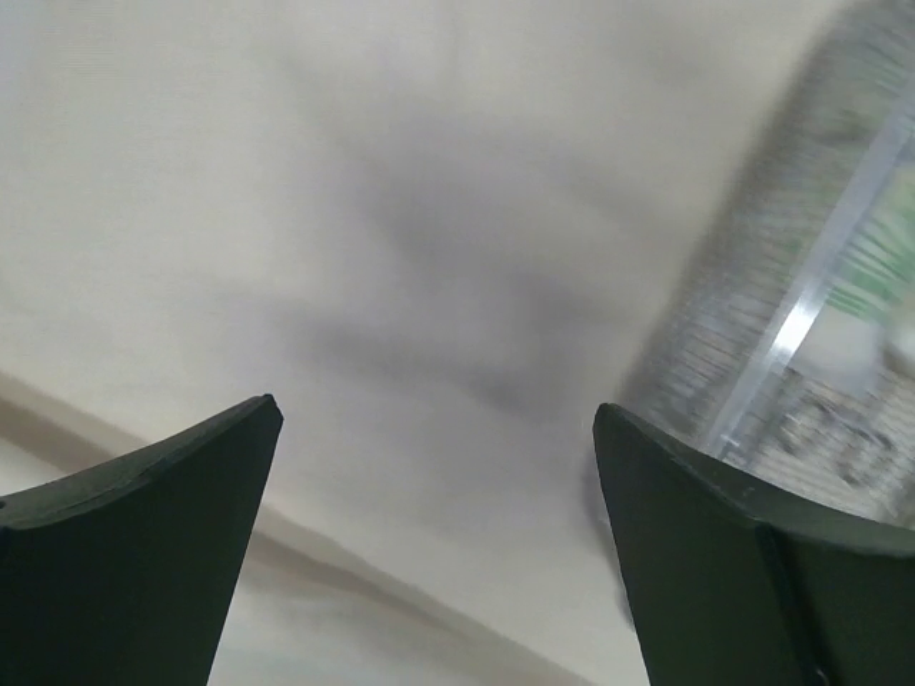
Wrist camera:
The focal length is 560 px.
Measured at the fingertips, my distance to the cloth at pixel (418,220) is 3.6 inches.
